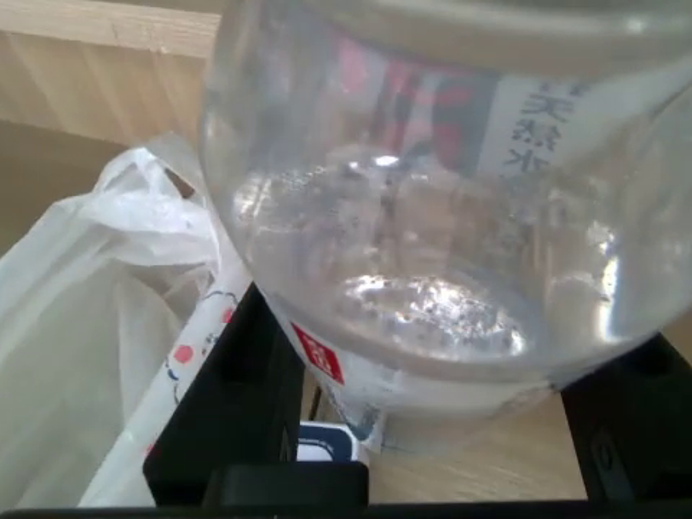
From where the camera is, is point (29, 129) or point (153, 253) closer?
point (153, 253)

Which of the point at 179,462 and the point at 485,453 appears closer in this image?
the point at 179,462

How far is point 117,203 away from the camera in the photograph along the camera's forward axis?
35.3 cm

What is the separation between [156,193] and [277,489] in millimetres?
307

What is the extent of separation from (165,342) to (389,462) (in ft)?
0.683

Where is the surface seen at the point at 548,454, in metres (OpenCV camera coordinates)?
(0.146, 0.141, 0.328)

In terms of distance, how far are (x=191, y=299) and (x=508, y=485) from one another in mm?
294

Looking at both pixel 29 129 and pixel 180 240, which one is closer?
pixel 180 240

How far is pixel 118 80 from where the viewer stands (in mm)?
509

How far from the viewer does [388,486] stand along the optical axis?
324mm

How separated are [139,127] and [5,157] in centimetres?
21.7

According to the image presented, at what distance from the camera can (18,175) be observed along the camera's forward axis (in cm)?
60.4

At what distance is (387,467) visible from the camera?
32.9cm

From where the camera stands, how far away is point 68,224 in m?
0.375

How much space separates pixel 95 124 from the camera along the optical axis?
58.0cm

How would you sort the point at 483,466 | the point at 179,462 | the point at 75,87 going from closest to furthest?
the point at 179,462 < the point at 483,466 < the point at 75,87

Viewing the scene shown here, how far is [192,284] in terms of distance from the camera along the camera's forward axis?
0.421m

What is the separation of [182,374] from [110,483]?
66 millimetres

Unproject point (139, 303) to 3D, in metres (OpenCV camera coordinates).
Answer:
(-0.181, 0.039, 0.427)

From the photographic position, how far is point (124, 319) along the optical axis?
0.418 meters

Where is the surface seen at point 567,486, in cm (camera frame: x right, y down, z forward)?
(15.3, 15.7, 31.2)

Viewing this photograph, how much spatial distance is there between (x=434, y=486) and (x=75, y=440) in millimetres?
262

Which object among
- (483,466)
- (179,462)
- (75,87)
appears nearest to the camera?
(179,462)
